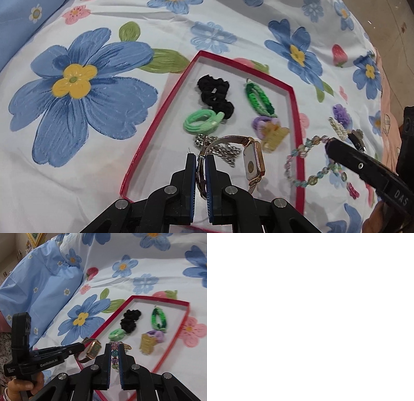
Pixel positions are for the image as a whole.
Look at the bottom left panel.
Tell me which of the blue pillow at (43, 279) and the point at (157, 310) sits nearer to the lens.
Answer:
the point at (157, 310)
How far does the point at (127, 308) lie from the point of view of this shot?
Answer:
about 35 cm
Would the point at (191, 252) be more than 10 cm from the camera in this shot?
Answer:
yes
